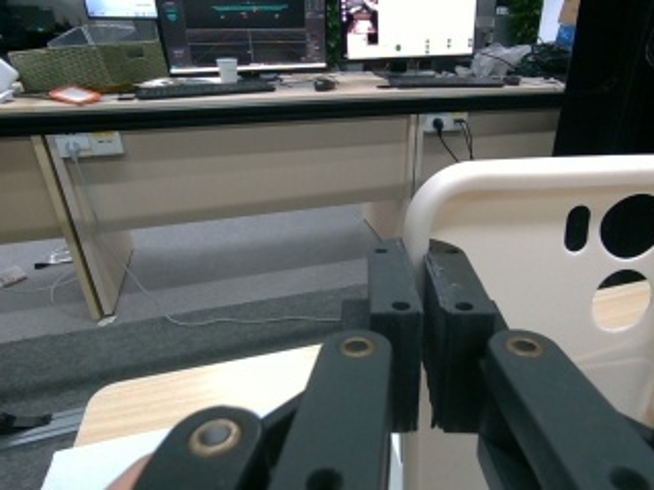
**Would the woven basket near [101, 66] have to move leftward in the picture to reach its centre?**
No.

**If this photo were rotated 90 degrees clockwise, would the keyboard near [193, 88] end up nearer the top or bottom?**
Top.

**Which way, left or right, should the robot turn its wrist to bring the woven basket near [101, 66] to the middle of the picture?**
Left.

